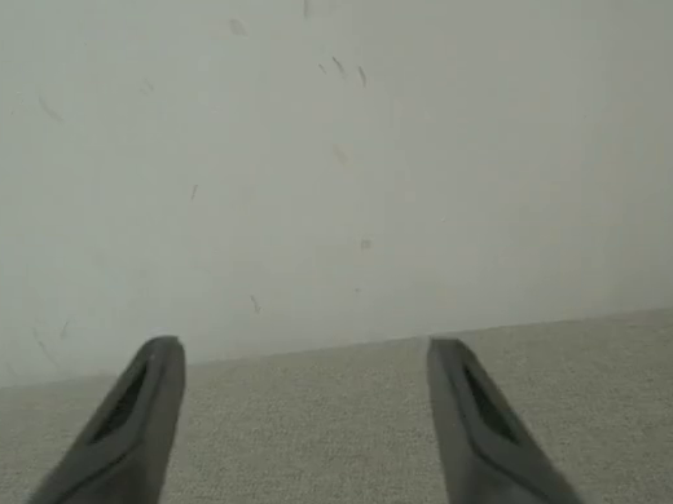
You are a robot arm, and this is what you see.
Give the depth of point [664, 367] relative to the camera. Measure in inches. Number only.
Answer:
14.8
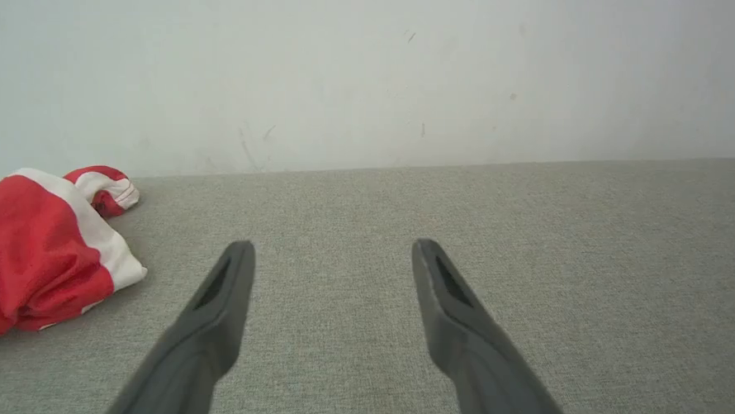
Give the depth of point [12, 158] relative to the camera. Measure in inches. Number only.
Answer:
23.3
